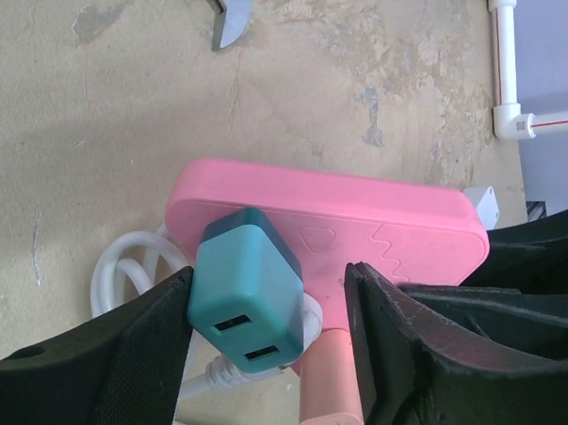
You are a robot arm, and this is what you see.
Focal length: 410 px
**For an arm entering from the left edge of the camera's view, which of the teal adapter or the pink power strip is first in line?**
The teal adapter.

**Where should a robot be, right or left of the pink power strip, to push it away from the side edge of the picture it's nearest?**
Right.

